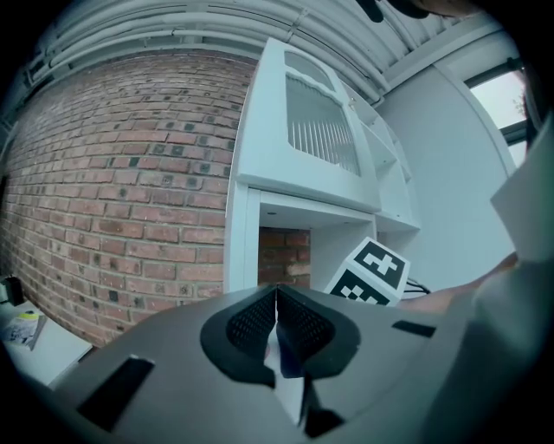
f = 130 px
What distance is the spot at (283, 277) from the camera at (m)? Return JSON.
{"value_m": 0.480}
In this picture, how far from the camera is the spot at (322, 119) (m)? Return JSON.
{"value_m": 0.219}
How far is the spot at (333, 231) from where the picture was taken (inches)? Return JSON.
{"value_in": 14.2}
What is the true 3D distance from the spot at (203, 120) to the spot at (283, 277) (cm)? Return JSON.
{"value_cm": 71.5}
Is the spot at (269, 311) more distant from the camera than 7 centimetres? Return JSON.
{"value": true}
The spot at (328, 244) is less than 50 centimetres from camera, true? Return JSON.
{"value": true}
